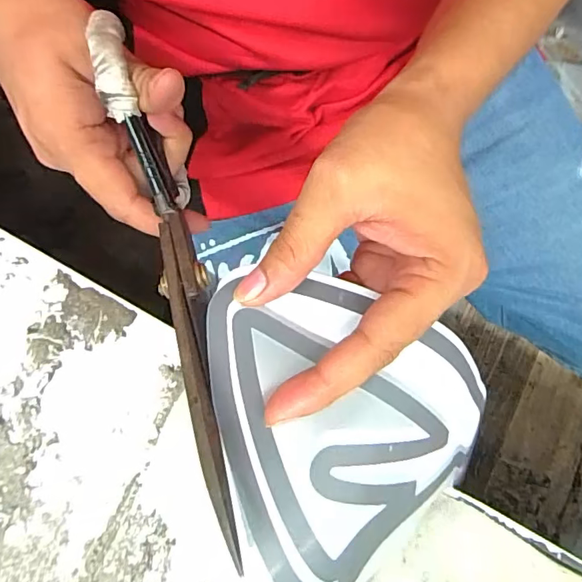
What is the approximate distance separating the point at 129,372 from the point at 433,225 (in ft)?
0.60

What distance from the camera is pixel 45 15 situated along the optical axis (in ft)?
0.71

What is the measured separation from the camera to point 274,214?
398 mm

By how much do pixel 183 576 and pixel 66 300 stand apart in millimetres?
155

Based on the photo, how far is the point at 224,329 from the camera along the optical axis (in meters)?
0.20

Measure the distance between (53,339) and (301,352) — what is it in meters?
0.16

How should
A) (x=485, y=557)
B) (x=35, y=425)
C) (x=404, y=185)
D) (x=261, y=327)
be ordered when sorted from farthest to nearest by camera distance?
1. (x=35, y=425)
2. (x=485, y=557)
3. (x=261, y=327)
4. (x=404, y=185)

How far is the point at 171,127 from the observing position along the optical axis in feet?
0.83

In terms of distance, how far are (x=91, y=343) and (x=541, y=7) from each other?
0.30 meters

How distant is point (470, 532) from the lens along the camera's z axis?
0.25 metres

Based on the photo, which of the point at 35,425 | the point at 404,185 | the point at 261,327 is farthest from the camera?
the point at 35,425

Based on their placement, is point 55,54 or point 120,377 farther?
point 120,377

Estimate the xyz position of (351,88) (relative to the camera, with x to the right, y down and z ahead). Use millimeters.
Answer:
(46, -155, 349)

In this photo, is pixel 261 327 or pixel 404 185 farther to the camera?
pixel 261 327

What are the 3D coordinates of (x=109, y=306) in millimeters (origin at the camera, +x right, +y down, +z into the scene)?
(-100, 7, 281)

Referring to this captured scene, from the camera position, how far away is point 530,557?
0.24 meters

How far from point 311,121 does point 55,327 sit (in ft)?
0.73

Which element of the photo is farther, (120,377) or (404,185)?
(120,377)

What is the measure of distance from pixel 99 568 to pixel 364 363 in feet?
0.60

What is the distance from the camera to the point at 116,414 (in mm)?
271

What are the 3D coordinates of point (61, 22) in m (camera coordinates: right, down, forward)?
(-0.103, -0.121, 0.213)

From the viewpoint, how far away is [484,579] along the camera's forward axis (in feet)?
0.80

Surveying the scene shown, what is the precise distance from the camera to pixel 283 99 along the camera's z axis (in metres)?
0.35
